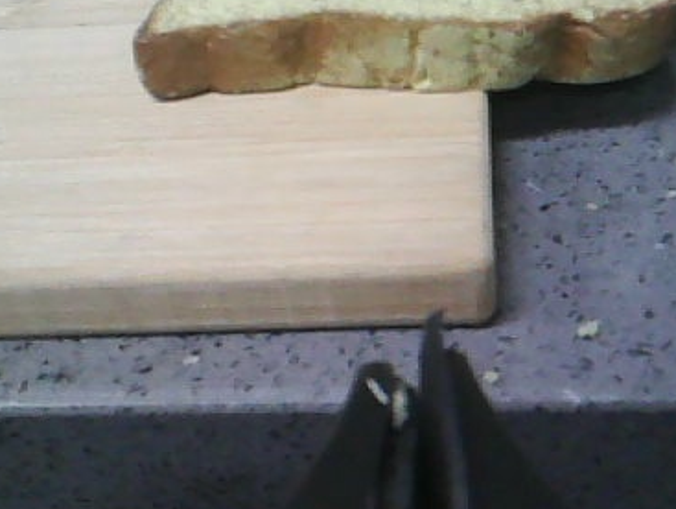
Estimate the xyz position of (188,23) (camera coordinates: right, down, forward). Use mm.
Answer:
(-38, -58, 228)

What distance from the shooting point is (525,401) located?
0.17 m

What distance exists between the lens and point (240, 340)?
19.1 cm

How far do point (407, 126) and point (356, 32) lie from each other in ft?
0.09

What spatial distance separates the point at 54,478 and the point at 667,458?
4.84 inches

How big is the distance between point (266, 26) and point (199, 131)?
3.1 centimetres

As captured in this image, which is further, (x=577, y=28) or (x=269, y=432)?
(x=577, y=28)

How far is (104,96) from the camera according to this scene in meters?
0.24

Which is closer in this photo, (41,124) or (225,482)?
(225,482)

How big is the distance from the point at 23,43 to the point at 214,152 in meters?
0.09

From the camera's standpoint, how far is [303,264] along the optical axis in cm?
18.4

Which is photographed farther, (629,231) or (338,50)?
(338,50)

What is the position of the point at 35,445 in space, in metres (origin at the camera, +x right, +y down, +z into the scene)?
(-0.060, 0.038, 0.191)

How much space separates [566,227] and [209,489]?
9.5 centimetres

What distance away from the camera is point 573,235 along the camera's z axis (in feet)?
0.66

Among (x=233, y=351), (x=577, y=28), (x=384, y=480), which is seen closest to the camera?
(x=384, y=480)

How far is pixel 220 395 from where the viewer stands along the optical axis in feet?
0.59

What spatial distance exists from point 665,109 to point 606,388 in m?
0.10

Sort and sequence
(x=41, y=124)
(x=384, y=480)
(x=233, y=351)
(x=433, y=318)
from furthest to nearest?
(x=41, y=124), (x=233, y=351), (x=433, y=318), (x=384, y=480)

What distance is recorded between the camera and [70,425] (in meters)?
0.19

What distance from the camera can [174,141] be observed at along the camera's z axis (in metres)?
0.22

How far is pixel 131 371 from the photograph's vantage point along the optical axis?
7.44 inches

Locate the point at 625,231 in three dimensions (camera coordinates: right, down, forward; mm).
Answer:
(64, -5, 200)
